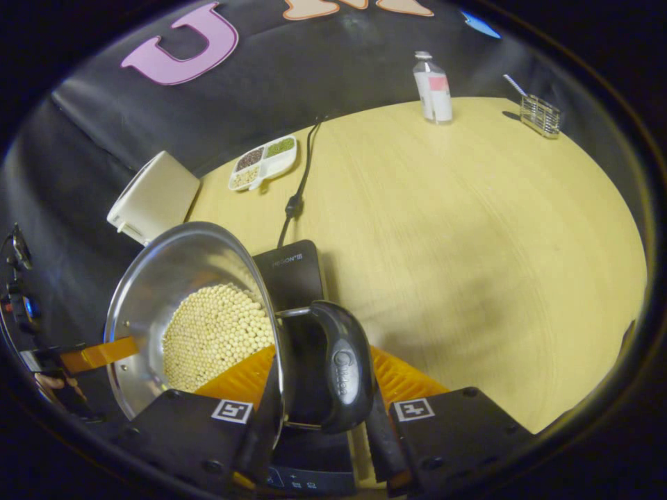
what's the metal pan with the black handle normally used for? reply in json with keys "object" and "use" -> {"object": "metal pan", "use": "cooking food"}
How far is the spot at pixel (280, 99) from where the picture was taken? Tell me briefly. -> The spot at pixel (280, 99) is at a depth of 0.428 m.
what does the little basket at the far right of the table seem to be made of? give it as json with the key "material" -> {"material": "metal wire"}
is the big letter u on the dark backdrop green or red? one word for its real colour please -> purple
